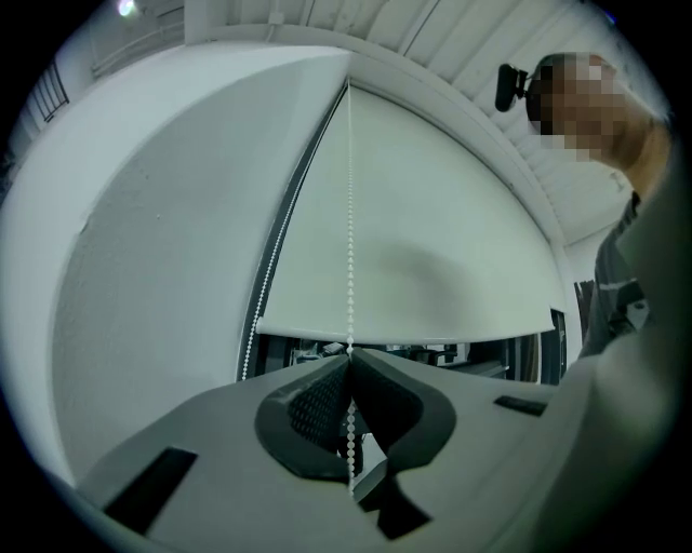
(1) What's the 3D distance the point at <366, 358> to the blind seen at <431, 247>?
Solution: About 32.5cm
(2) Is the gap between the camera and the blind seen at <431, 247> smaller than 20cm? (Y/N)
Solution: N
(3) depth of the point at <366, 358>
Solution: About 9.1cm
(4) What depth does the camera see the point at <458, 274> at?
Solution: About 34.4cm
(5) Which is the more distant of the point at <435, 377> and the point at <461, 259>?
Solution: The point at <461, 259>
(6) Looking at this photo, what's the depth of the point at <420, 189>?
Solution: About 39.9cm
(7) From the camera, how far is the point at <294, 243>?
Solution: About 23.9cm
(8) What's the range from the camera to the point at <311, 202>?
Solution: About 27.1cm
